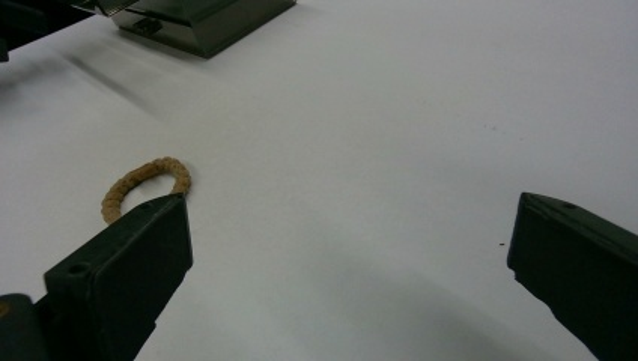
the point at column 181, row 342 depth value	14.0 centimeters.
distance camera to the point at column 104, row 119	29.0 centimeters.
camera depth of the point at column 250, row 257	16.1 centimeters.
the point at column 354, row 295 distance from lens	13.8 centimeters.
camera-to-point at column 38, row 119 distance	31.7 centimeters.
camera range to the point at column 33, row 125	31.0 centimeters.
